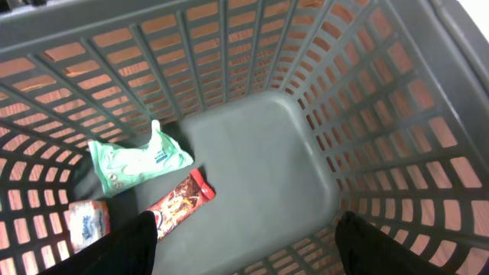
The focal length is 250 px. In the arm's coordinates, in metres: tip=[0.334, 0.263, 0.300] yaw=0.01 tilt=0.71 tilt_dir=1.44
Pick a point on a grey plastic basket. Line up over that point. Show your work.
Grey plastic basket: pixel (367, 114)
Going straight down, the gripper lands at: (222, 205)
Gap right in the image ≈ 0.149 m
Gap up in the image ≈ 0.101 m
Image right, in the arm's axes = (cos(yaw), sin(yaw)) = (cos(0.01), sin(0.01)) = (1.000, 0.010)
Image up, in the arm's axes = (-sin(yaw), cos(yaw)) = (-0.010, 1.000)
Move = gap right · image right + gap up · image up = 0.149 · (1.000, 0.010) + 0.101 · (-0.010, 1.000) = (0.148, 0.102) m
Target = tip + move = (0.334, 0.263) + (0.148, 0.102) = (0.482, 0.365) m
Length of the move = √(0.148² + 0.102²) = 0.180 m
Lined up to begin with (within 0.02 m)? 0.180 ≥ 0.02, so no
